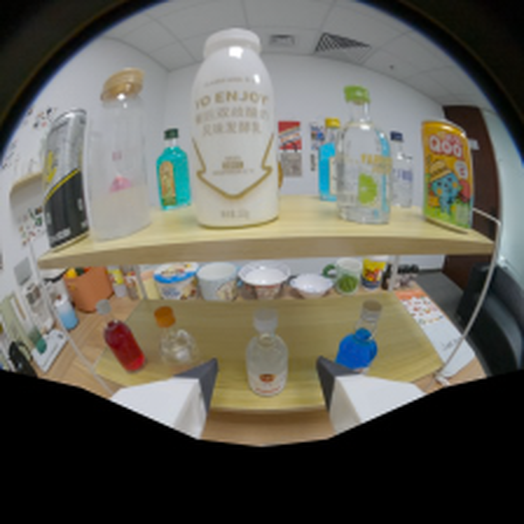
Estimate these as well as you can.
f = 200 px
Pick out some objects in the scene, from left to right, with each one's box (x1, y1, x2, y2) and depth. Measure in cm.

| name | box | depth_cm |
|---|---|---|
| red liquid bottle | [96, 299, 145, 372] | 17.3 |
| clear glass bottle | [154, 306, 199, 365] | 16.4 |
| clear bottle orange cap | [154, 306, 175, 328] | 15.5 |
| clear glass bottle | [157, 129, 192, 211] | 19.9 |
| white yogurt bottle | [189, 28, 278, 227] | 9.4 |
| white cup | [196, 262, 239, 302] | 54.9 |
| white bowl | [239, 260, 290, 299] | 61.5 |
| clear glass bottle | [246, 309, 288, 395] | 15.5 |
| white bowl | [290, 274, 332, 299] | 62.9 |
| clear glass bottle | [318, 119, 339, 201] | 18.3 |
| green and white mug | [323, 257, 363, 295] | 57.7 |
| clear glass bottle | [335, 299, 381, 374] | 15.7 |
| clear glass bottle | [337, 87, 391, 225] | 10.0 |
| clear glass bottle | [391, 131, 414, 208] | 17.7 |

